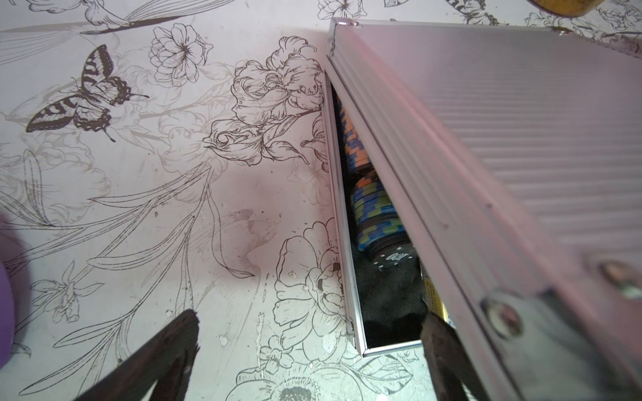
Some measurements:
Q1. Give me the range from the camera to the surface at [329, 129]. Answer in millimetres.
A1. Approximately 196 millimetres.

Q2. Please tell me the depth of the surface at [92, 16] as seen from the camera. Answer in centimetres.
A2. Roughly 20.9 centimetres from the viewpoint.

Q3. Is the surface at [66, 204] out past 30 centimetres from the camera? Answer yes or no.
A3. no

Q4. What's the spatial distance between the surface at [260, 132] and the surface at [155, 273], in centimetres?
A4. Close to 13.5 centimetres.

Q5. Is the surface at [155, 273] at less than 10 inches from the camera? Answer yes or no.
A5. yes

